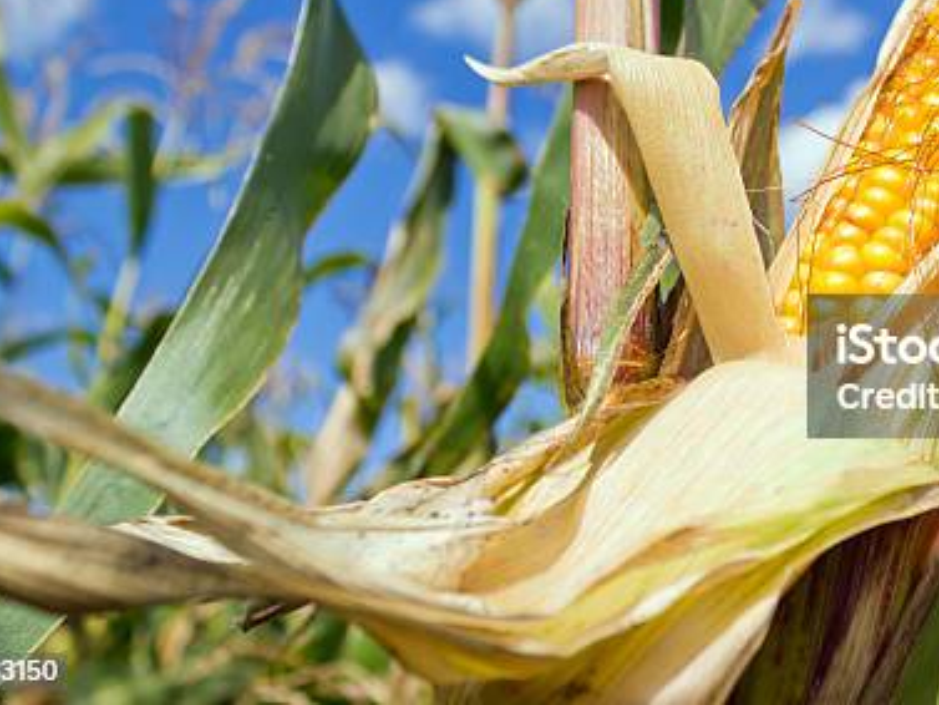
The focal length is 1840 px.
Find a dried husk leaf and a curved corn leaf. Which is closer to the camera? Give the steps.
Dried husk leaf: at (755, 173), depth ≈ 57.4 cm
Curved corn leaf: at (402, 292), depth ≈ 104.5 cm
Compare the depths: 57.4 < 104.5
Closer: dried husk leaf
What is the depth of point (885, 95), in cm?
59.7
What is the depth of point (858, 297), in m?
0.535
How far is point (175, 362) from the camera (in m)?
0.554
